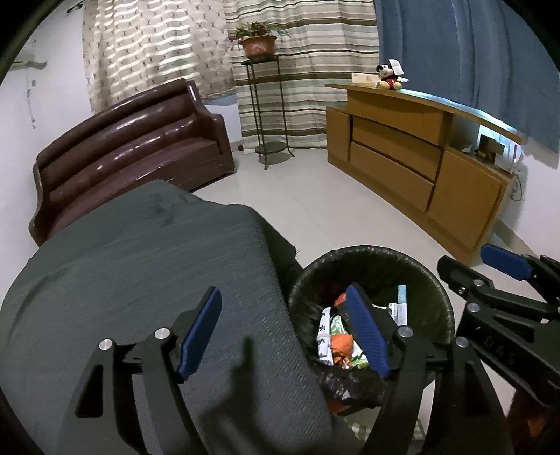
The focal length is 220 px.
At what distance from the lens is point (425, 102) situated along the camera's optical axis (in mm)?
610

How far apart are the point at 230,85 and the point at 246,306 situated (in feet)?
7.28

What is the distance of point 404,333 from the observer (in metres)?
0.07

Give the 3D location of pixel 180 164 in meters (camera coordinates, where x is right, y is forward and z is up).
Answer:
(-0.768, 1.417, 0.534)

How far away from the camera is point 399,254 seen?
1.021 ft

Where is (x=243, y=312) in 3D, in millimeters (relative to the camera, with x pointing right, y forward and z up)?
(-32, 161, -61)

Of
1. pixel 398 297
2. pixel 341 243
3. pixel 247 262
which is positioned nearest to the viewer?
pixel 247 262

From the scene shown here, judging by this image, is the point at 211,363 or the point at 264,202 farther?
the point at 264,202

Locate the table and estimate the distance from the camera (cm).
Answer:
[140, 266], 21.1 cm

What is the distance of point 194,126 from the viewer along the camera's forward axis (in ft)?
5.47

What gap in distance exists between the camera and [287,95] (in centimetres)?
162.0

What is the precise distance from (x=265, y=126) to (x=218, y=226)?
73.64 inches

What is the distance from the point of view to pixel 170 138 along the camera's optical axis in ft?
5.25

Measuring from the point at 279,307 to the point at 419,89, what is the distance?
1.63 m

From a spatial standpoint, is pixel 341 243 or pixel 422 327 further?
pixel 341 243

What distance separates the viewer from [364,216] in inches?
44.93

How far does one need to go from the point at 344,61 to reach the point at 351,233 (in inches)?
56.54

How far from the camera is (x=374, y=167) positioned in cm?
117.1
